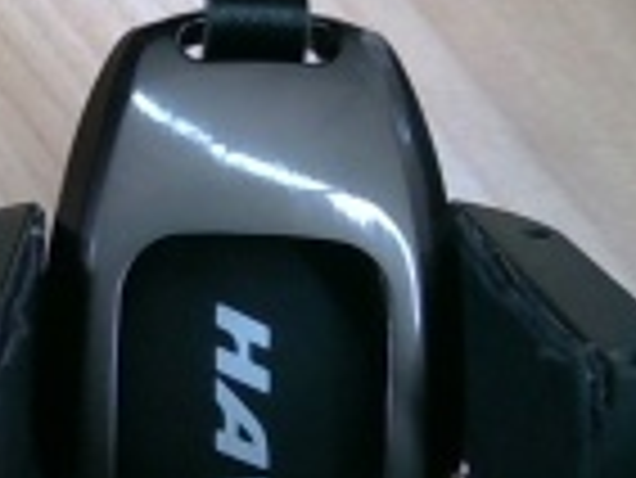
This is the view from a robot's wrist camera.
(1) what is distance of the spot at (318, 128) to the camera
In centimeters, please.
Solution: 9.0 cm.
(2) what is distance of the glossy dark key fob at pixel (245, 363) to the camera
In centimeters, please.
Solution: 8.4 cm.
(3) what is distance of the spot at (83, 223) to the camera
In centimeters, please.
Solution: 8.5 cm.
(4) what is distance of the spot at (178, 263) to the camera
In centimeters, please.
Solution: 8.4 cm.
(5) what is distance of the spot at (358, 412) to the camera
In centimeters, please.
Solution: 8.6 cm.
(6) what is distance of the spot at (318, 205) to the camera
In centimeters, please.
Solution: 8.7 cm.
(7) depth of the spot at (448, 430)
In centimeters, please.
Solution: 9.1 cm.
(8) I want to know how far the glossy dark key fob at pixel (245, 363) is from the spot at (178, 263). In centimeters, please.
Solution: 1.0 cm.
